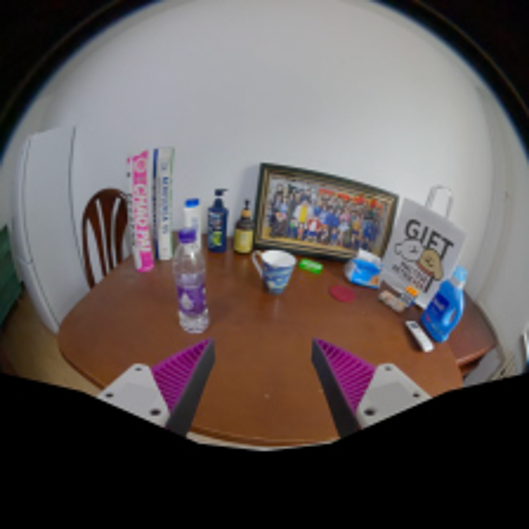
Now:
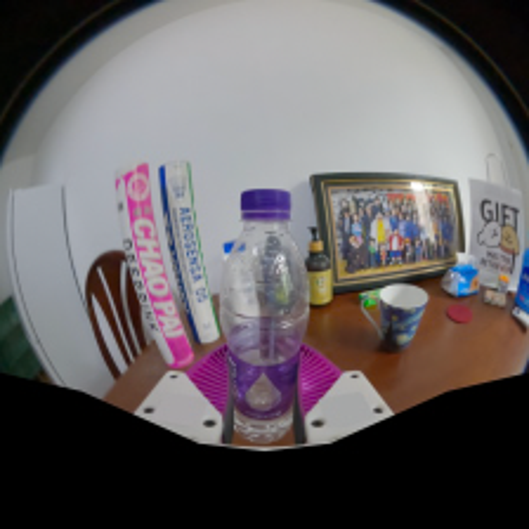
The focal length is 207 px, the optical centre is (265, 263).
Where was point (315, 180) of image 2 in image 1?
[262, 167]
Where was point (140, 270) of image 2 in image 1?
[134, 211]
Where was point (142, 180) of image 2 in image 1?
[143, 161]
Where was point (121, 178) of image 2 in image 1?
[131, 158]
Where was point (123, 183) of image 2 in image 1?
[132, 161]
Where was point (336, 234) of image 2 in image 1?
[267, 207]
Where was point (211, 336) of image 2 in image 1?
[166, 256]
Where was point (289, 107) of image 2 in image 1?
[264, 105]
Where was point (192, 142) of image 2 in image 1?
[185, 119]
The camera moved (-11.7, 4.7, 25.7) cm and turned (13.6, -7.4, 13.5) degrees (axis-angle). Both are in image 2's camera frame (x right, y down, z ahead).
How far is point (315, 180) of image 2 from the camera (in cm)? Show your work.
Same point in image 1: (262, 167)
Lens distortion: too large to triangulate
Depth by eye: about 52.6 cm
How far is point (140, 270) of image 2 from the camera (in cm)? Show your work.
Same point in image 1: (134, 211)
Lens distortion: too large to triangulate
Depth by eye: about 29.3 cm
